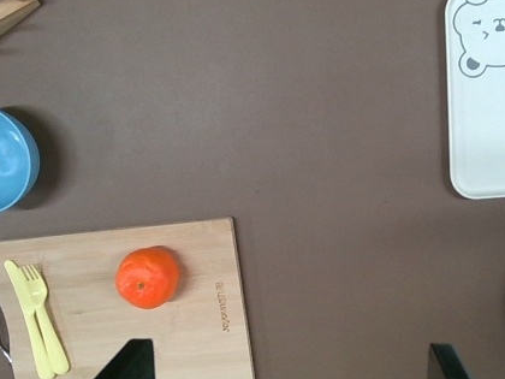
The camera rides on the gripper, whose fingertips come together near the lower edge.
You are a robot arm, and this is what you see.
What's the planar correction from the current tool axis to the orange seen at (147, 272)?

0.199 meters to the left and 0.067 meters down

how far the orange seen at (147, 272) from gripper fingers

approx 0.441 meters

